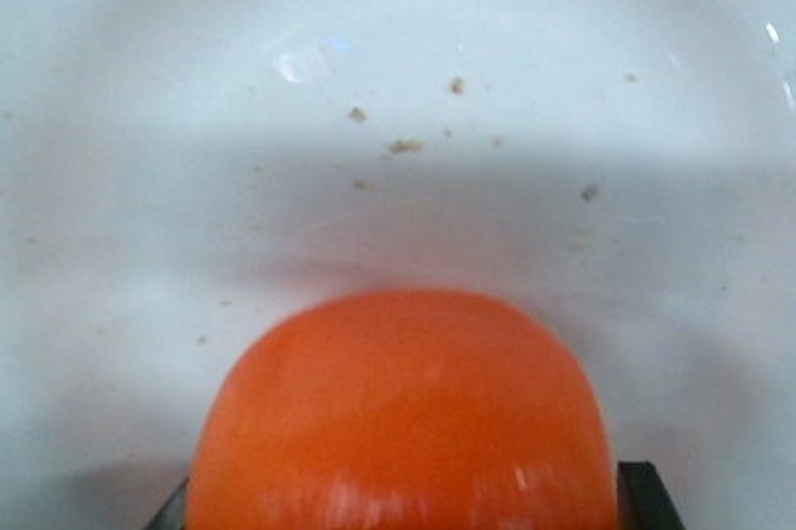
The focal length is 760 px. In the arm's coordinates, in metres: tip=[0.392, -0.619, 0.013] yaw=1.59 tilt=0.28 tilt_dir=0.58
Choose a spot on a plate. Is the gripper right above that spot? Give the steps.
Plate: at (242, 24)
Going straight down, the gripper lands at: (421, 453)
Error right in the image ≈ -0.029 m
Error up in the image ≈ 0.098 m
Image right, in the arm's axes = (cos(yaw), sin(yaw)) = (cos(1.59), sin(1.59)) = (-0.019, 1.000)
Image up, in the arm's axes = (-sin(yaw), cos(yaw)) = (-1.000, -0.019)
Move = error right · image right + error up · image up = -0.029 · (-0.019, 1.000) + 0.098 · (-1.000, -0.019) = (-0.097, -0.031) m
Target = tip + move = (0.392, -0.619) + (-0.097, -0.031) = (0.295, -0.650) m
Distance to move = √((-0.097)² + (-0.031)²) = 0.102 m
Lined up (within 0.02 m)? 0.102 ≥ 0.02, so no
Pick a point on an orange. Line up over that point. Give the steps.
Orange: at (403, 497)
Going straight down, the gripper lands at: (421, 453)
Error right in the image ≈ -0.006 m
Error up in the image ≈ 0.031 m (measured in the arm's xy plane; from this camera angle, the point appears below the landing spot)
Image right, in the arm's axes = (cos(yaw), sin(yaw)) = (cos(1.59), sin(1.59)) = (-0.019, 1.000)
Image up, in the arm's axes = (-sin(yaw), cos(yaw)) = (-1.000, -0.019)
Move = error right · image right + error up · image up = -0.006 · (-0.019, 1.000) + 0.031 · (-1.000, -0.019) = (-0.031, -0.007) m
Target = tip + move = (0.392, -0.619) + (-0.031, -0.007) = (0.361, -0.626) m
Distance to move = √((-0.031)² + (-0.007)²) = 0.032 m
Lined up before the move (within 0.02 m)? 0.032 ≥ 0.02, so no
